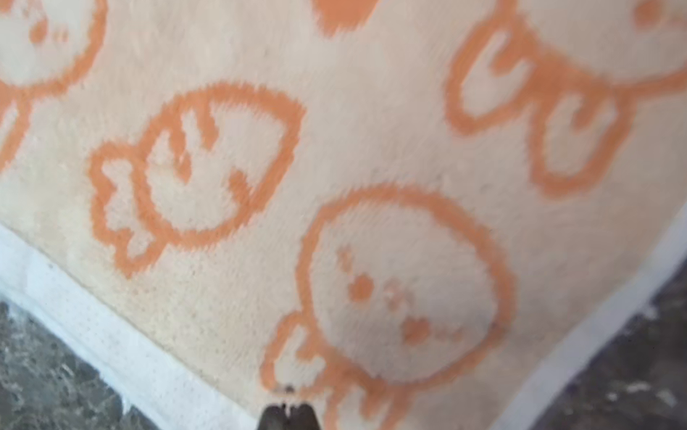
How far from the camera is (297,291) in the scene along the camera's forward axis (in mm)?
123

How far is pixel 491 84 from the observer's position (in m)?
0.11

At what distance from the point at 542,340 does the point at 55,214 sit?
0.13 meters

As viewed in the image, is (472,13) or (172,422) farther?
(172,422)

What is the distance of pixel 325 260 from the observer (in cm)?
12.0

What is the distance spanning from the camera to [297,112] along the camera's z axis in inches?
4.42

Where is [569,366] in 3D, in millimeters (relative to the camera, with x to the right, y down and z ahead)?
(52, 32, 126)

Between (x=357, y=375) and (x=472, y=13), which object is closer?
(x=472, y=13)

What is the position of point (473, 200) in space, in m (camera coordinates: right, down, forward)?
(0.028, -0.004, 0.115)

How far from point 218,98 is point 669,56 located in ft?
0.32

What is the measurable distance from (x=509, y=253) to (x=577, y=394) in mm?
37

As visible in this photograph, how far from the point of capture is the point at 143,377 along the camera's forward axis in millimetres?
137

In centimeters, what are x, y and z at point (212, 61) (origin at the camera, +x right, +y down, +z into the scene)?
(-3.2, -3.5, 11.2)

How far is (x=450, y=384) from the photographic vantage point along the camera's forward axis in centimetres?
12.7

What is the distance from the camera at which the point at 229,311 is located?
0.13 meters

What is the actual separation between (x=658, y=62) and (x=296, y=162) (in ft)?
0.26

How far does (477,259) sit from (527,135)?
28 millimetres

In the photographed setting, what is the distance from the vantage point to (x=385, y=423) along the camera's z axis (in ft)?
0.42

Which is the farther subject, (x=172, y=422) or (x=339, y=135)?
(x=172, y=422)

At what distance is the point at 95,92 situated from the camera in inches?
4.60

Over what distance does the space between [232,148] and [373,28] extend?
0.139ft
